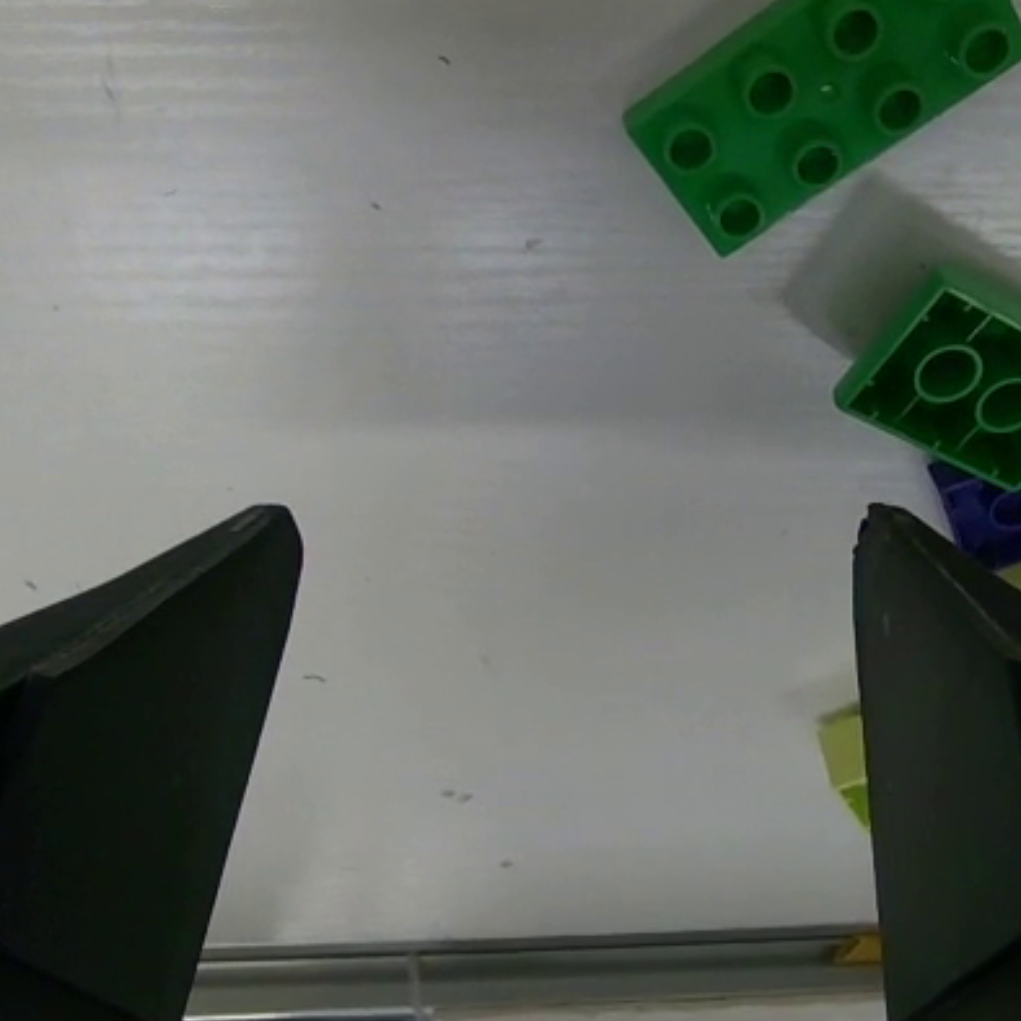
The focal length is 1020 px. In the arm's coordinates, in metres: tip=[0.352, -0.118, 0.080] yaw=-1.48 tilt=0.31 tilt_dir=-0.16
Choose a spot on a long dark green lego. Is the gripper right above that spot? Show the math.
Long dark green lego: at (830, 63)
Spot straight below the gripper: (526, 321)
Gap right in the picture ≈ 0.051 m
Gap up in the picture ≈ 0.054 m
Picture right, in the arm's axes = (cos(yaw), sin(yaw)) = (cos(-1.48), sin(-1.48)) = (0.091, -0.996)
Picture up, in the arm's axes = (-sin(yaw), cos(yaw)) = (0.996, 0.091)
Move = gap right × picture right + gap up × picture up = 0.051 × (0.091, -0.996) + 0.054 × (0.996, 0.091) = (0.058, -0.046) m
New position = tip + move = (0.352, -0.118) + (0.058, -0.046) = (0.410, -0.164) m
Length of the move = √(0.058² + (-0.046)²) = 0.074 m
Lined up (within 0.02 m)? 0.074 ≥ 0.02, so no
